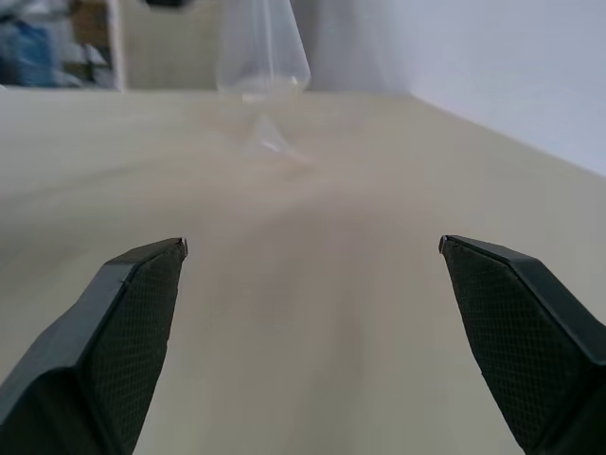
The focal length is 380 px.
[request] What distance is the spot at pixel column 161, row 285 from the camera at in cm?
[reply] 8.6cm
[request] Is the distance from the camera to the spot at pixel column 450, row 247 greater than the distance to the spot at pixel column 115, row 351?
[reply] yes
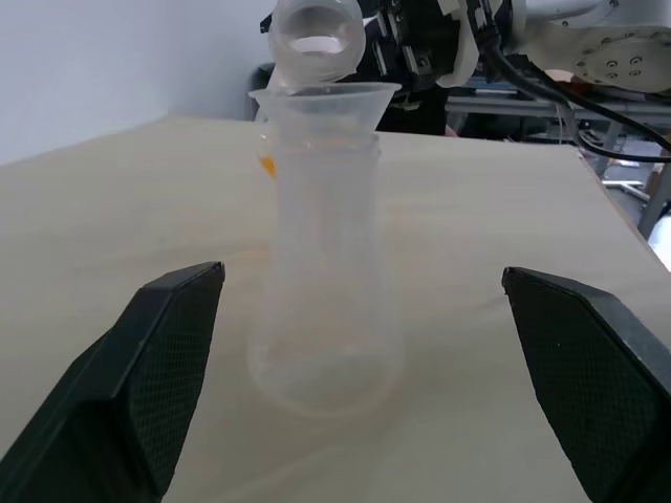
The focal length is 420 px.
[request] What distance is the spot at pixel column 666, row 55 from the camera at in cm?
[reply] 26.3cm
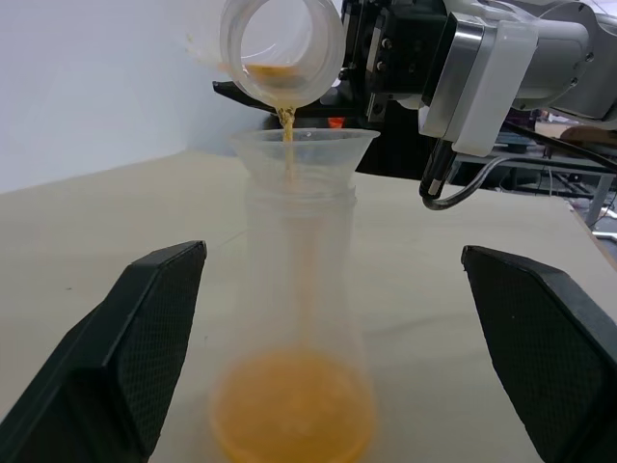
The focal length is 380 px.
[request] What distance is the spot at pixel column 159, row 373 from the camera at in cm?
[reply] 7.0cm
